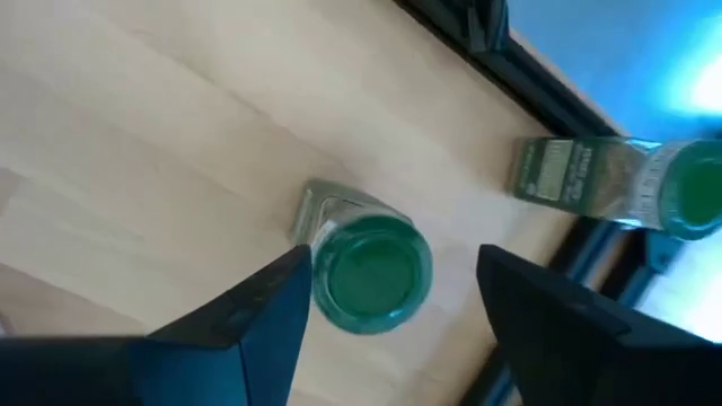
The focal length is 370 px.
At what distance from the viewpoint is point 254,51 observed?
204 millimetres

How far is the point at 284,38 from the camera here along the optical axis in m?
0.206

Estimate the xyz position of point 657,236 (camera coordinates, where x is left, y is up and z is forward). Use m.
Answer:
(-0.215, -0.024, 0.263)

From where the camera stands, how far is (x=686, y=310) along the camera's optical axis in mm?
306

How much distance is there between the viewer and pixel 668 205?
6.16 inches

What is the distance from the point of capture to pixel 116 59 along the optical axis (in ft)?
0.621

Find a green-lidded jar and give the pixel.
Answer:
(369,273)

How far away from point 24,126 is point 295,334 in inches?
7.72

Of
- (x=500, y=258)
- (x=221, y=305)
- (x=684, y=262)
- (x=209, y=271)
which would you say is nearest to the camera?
(x=221, y=305)

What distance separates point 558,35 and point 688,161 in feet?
0.409

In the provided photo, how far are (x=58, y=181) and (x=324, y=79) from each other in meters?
0.153

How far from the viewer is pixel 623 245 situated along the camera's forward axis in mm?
273

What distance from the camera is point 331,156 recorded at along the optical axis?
223mm

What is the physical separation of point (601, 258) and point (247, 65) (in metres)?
0.273

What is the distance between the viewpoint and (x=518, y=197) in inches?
9.57

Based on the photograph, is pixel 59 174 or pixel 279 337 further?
pixel 59 174

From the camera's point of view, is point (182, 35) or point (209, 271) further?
point (209, 271)

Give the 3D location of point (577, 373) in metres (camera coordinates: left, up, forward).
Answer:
(-0.040, -0.031, 0.067)
